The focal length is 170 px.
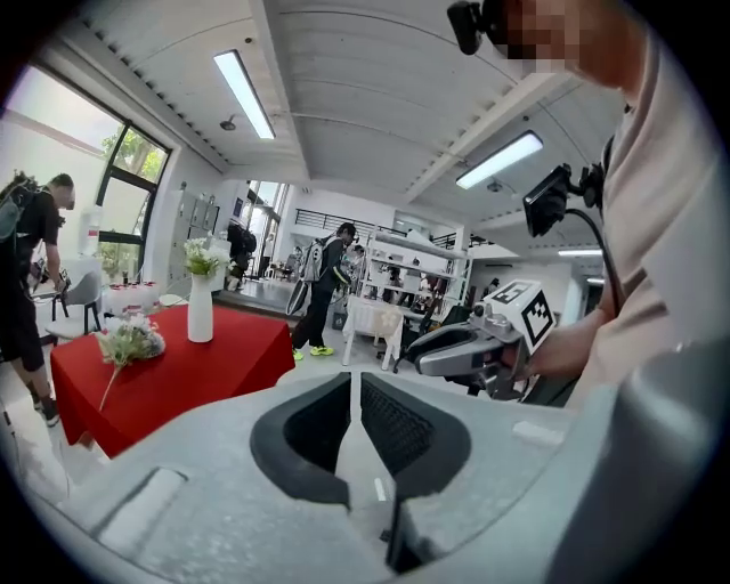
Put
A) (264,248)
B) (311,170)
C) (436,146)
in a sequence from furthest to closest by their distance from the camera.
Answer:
1. (264,248)
2. (311,170)
3. (436,146)

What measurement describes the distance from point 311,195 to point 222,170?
245.9 cm

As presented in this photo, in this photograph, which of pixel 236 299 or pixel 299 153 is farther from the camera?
pixel 236 299

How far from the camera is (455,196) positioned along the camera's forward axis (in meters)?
2.779

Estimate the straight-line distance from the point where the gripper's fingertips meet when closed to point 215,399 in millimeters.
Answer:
422

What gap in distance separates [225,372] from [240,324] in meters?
0.381

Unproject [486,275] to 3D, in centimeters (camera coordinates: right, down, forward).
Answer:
(390.2, -39.6, 467.5)

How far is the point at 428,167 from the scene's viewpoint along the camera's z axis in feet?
7.203

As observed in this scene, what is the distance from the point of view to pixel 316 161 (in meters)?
2.518

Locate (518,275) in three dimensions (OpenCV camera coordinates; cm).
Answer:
(439.9, -35.5, 383.5)

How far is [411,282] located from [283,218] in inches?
152.56

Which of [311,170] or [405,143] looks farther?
[311,170]

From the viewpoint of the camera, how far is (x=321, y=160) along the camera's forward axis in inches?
97.83

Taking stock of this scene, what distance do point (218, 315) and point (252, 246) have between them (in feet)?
11.652

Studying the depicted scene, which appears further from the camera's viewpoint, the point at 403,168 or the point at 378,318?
the point at 403,168

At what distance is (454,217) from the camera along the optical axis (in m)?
3.339

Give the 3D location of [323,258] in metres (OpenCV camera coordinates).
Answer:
(-0.400, -0.317, 1.787)

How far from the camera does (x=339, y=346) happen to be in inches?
100.11

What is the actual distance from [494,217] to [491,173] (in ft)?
7.030

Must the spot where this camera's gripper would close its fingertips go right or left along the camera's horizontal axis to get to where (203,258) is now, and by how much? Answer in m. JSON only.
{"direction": "left", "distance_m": 0.512}

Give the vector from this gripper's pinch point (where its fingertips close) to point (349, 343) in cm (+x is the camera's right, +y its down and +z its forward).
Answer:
(-14.5, 61.3, 188.4)

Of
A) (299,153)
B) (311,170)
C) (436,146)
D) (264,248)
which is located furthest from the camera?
(264,248)

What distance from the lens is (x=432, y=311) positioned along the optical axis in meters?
2.087

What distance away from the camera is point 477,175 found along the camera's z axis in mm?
1566

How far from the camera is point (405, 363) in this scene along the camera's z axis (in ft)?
7.643

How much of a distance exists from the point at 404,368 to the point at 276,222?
4.861 meters

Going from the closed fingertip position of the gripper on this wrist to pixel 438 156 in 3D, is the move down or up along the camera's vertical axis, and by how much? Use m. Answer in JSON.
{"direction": "up", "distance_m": 1.862}
